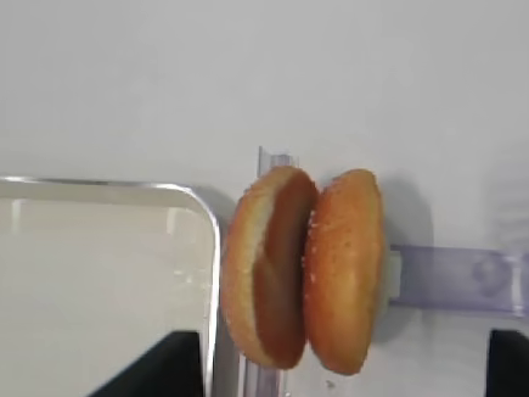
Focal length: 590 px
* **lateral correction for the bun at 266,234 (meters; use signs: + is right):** -0.030
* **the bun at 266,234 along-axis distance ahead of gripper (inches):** 4.5
